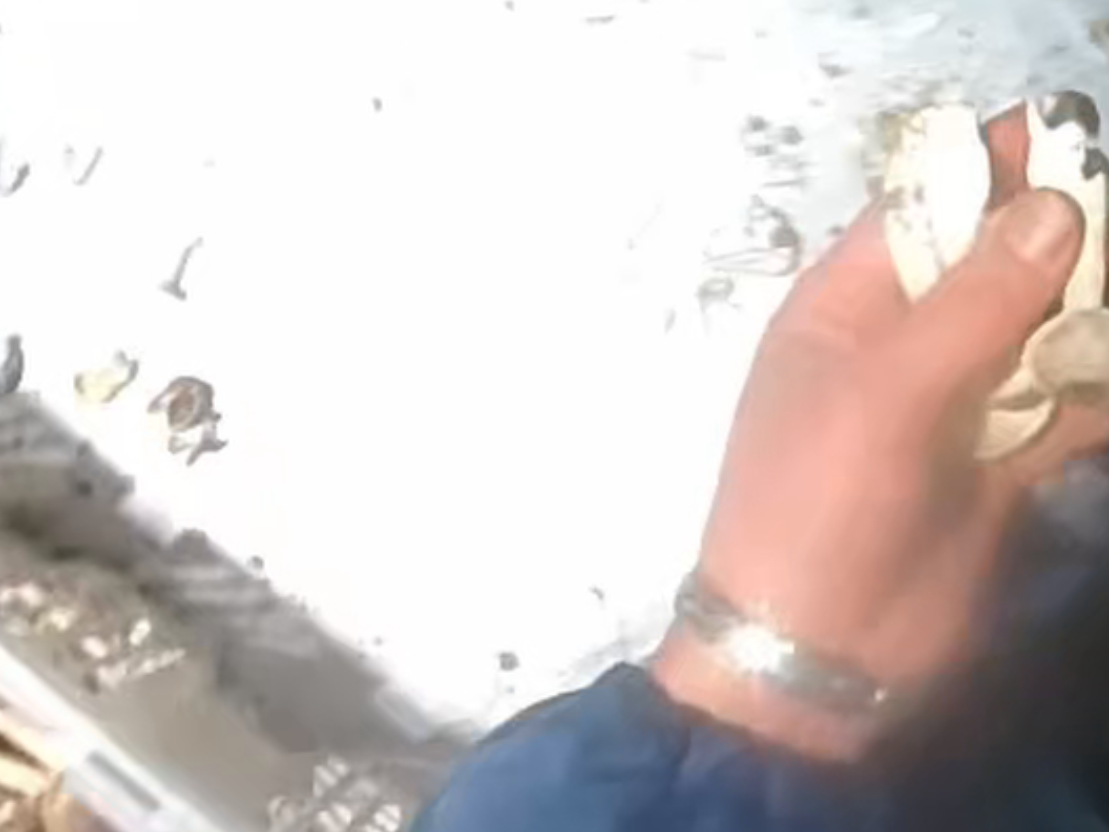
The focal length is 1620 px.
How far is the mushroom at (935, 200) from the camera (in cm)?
36.3
